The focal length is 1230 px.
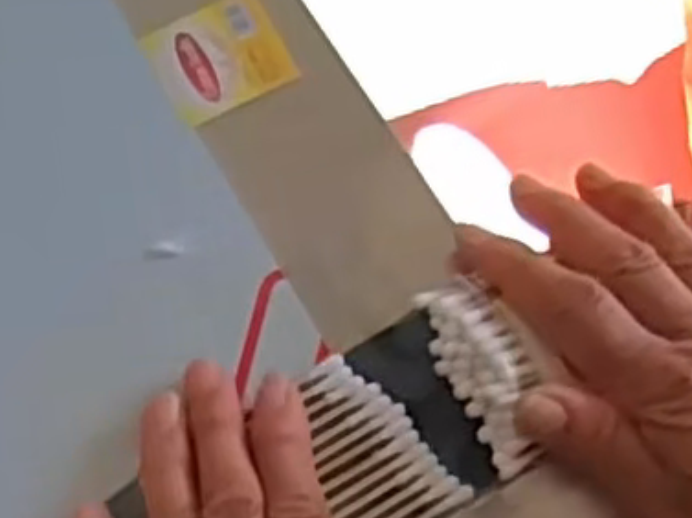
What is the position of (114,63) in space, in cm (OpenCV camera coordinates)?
(-8.1, -6.8, 43.0)

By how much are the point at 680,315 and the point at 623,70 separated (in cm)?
59.7

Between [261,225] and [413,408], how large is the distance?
8.0 cm

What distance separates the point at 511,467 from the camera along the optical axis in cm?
36.4

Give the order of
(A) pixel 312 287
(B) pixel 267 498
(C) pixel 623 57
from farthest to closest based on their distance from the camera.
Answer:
(C) pixel 623 57, (A) pixel 312 287, (B) pixel 267 498

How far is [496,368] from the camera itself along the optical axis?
365 mm

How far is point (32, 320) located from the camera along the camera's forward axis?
41.1cm

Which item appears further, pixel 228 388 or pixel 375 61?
pixel 375 61

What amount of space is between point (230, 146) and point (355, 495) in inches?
4.93

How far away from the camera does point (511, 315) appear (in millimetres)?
376

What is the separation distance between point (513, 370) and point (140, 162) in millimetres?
149

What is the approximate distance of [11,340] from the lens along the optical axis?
40.8 cm

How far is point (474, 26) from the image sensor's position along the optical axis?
0.963m

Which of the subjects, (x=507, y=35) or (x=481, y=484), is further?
(x=507, y=35)

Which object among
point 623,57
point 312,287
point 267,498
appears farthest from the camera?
point 623,57

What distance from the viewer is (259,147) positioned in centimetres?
41.3

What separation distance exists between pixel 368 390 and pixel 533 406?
0.178 feet

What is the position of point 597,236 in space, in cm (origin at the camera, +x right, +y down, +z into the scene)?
(7.6, -0.7, 37.9)

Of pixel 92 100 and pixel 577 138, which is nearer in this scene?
pixel 92 100

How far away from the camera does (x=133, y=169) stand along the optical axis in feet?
1.388

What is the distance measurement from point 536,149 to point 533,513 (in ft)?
2.324

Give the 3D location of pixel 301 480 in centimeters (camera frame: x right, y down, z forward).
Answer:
(-1.3, 6.6, 36.2)

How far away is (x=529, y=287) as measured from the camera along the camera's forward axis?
0.373 metres
